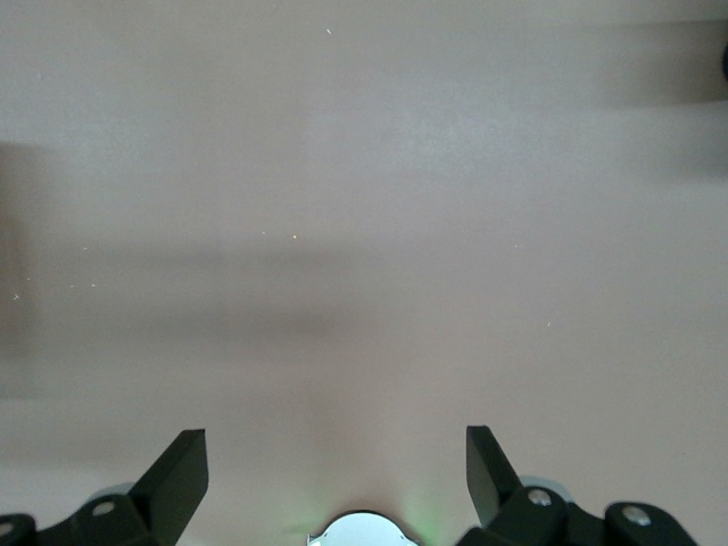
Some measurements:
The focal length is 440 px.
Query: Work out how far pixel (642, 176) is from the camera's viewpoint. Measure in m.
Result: It's roughly 0.599 m from the lens.
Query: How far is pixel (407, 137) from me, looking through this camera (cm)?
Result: Depth: 59.8 cm.
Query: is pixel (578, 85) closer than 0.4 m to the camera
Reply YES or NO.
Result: NO
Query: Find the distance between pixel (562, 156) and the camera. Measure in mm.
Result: That's 596 mm.
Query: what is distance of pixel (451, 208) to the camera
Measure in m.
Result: It's about 0.616 m away.
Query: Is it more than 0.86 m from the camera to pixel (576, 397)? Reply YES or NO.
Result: NO
